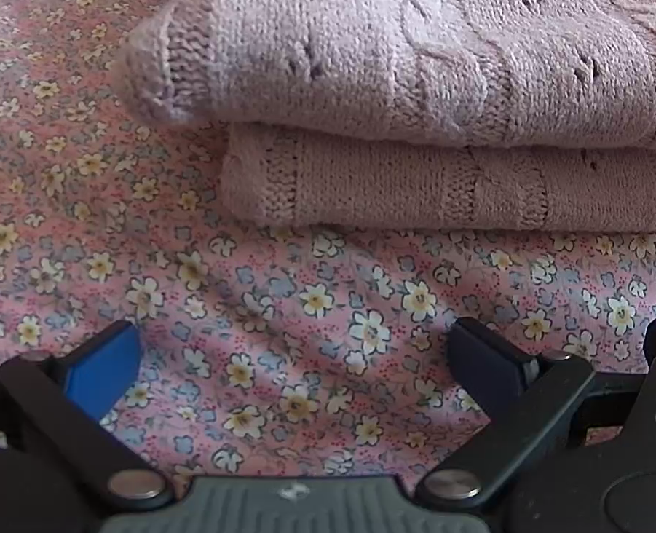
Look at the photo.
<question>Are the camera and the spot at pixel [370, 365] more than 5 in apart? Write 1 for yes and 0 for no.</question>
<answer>1</answer>
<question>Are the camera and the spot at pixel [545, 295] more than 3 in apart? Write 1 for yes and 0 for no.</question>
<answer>1</answer>
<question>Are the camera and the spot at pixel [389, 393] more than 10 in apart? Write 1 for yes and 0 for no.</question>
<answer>0</answer>
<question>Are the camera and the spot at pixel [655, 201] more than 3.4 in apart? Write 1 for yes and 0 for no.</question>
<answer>1</answer>
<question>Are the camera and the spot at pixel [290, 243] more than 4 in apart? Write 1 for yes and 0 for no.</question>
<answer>1</answer>
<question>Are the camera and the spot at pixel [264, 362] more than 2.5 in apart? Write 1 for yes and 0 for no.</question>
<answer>1</answer>
